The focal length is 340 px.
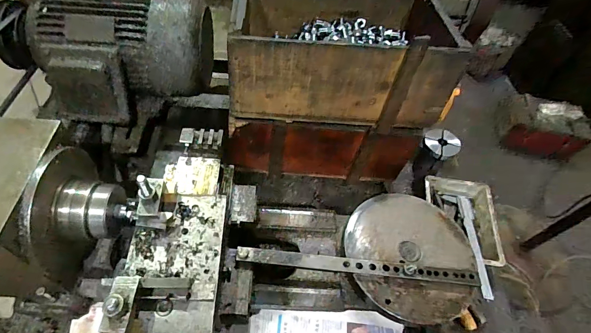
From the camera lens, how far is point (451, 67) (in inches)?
20.23

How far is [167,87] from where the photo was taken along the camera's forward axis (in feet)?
2.024

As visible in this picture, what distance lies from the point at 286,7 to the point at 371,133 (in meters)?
0.304

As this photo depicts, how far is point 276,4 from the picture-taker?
0.657 m

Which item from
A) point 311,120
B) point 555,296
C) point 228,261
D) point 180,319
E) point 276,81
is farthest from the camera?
point 555,296

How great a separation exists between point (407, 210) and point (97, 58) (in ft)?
1.810

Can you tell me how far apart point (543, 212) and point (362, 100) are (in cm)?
160.7

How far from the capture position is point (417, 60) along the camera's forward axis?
0.498m

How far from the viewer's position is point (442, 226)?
54.9cm

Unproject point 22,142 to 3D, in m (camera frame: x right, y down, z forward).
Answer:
(-0.314, -0.028, 0.367)

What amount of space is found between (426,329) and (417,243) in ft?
0.565

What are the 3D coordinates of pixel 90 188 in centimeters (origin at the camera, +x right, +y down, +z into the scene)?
(-24.3, 2.6, 38.5)

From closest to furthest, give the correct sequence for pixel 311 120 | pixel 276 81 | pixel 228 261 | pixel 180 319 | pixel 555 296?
pixel 180 319
pixel 228 261
pixel 276 81
pixel 311 120
pixel 555 296

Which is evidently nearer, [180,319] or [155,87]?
[180,319]

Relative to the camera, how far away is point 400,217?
21.47 inches

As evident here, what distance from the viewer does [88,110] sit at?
1.854 ft

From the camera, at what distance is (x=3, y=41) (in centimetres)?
56.9

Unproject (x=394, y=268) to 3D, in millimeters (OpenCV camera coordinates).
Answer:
(136, 142, 485)

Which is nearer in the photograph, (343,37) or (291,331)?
(291,331)

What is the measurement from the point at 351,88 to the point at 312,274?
29.4 centimetres

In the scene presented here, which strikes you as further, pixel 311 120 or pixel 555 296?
pixel 555 296

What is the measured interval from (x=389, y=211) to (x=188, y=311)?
0.332 m

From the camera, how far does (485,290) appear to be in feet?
1.886
